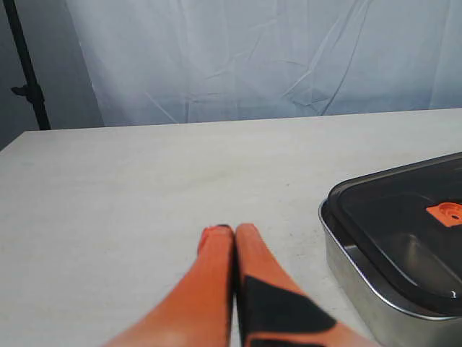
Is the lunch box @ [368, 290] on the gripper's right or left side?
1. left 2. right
2.

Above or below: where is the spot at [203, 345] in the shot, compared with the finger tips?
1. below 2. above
1.

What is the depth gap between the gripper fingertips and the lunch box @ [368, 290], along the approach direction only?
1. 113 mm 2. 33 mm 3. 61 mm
1.

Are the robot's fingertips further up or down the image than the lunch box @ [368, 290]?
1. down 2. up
2.

